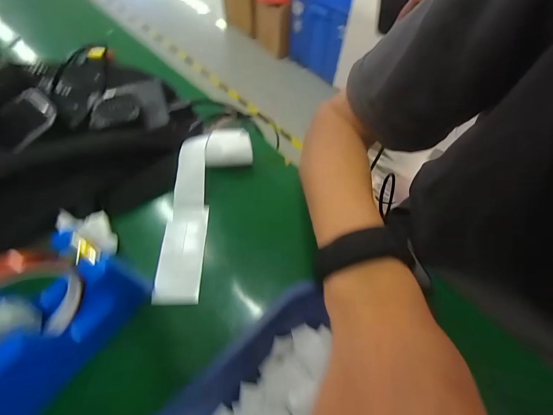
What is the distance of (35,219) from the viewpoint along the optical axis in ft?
0.82

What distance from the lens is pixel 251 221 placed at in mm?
329

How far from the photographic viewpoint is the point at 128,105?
10.90 inches

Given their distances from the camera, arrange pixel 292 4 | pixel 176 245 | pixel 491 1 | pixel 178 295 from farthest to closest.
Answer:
pixel 292 4
pixel 176 245
pixel 178 295
pixel 491 1

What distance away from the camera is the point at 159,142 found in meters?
0.29

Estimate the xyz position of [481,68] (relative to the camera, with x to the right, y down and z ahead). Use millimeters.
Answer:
(125, -84, 170)

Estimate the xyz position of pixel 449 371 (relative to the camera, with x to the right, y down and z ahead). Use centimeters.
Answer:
(7.0, 6.7, 11.4)

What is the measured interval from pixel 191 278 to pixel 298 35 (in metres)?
1.66

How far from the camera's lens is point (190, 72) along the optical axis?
161.7 cm

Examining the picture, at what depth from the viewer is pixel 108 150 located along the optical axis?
0.863 ft

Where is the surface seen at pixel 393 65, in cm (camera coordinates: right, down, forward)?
(8.6, -10.4, 20.4)

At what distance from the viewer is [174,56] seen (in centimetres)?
165.7

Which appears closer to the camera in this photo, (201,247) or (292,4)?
(201,247)

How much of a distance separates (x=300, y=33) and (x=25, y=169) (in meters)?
1.63

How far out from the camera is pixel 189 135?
310 millimetres

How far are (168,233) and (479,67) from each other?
0.27 metres

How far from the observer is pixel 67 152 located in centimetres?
24.8

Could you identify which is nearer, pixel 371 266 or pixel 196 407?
pixel 371 266

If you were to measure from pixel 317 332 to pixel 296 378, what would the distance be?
0.116 feet

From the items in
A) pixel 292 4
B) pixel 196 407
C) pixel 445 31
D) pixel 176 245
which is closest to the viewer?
pixel 445 31

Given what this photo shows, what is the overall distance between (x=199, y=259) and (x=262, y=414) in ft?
0.44

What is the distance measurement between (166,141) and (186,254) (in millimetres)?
121

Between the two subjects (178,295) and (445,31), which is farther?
(178,295)
